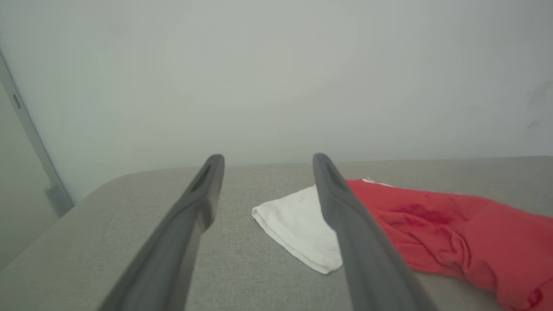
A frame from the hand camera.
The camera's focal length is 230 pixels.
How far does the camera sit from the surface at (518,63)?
54.1 cm
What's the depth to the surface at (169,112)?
60.6 cm
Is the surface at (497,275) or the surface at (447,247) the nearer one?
The surface at (497,275)
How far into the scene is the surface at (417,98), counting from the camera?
58.6 cm
